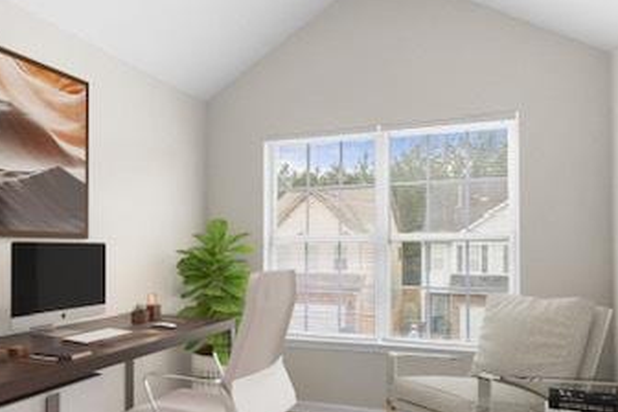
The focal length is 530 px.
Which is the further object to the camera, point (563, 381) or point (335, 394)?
point (335, 394)

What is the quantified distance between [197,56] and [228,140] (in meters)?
0.78

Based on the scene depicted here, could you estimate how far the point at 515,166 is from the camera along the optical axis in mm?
3688

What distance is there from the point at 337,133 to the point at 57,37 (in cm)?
203

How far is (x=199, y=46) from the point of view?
3.82m

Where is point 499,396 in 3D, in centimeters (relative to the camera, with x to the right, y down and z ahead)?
(103, 103, 290)

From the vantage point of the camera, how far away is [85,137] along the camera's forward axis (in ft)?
10.4

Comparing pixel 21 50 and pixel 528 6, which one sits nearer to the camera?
pixel 21 50

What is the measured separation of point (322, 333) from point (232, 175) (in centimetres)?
148

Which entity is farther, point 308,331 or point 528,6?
point 308,331

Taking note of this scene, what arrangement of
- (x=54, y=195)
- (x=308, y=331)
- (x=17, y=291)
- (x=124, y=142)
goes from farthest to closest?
(x=308, y=331) → (x=124, y=142) → (x=54, y=195) → (x=17, y=291)

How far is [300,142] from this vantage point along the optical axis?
432cm

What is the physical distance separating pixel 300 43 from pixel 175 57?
40.4 inches

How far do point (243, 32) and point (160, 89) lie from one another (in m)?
0.74

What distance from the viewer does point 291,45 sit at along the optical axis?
428cm

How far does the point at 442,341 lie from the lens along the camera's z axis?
12.6 feet

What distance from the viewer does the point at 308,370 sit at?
4095 millimetres

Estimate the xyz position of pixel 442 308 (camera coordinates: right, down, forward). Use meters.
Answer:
(0.97, 0.74, 3.89)

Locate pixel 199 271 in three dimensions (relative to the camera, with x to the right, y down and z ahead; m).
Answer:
(-0.80, 0.48, 3.85)

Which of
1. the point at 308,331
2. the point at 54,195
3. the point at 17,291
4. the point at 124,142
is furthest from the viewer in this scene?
the point at 308,331

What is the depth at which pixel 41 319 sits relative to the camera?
2523 millimetres

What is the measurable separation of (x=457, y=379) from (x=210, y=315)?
1.72 m

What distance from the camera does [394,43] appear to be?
3.99 m
